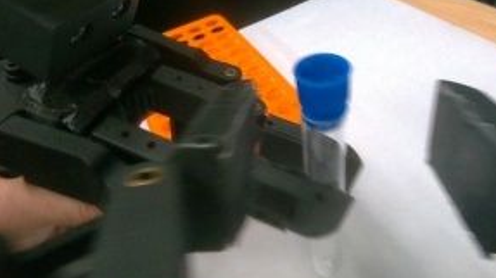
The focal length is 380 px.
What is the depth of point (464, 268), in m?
0.239
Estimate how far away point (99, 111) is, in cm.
13.8
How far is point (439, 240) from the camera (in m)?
0.256
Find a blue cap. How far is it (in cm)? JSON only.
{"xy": [322, 68], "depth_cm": 11.0}
